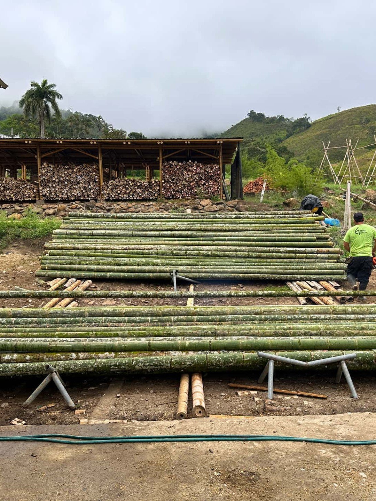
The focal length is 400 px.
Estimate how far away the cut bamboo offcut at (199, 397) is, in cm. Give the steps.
Edges: (194, 373), (200, 417)
Actual span ≈ 38.8 cm
Apparent span = √((200 - 194)² + (417 - 373)²) = 44 px
Depth = focal length · actual span / apparent span = 400 · 38.8 / 44 = 352.7 cm
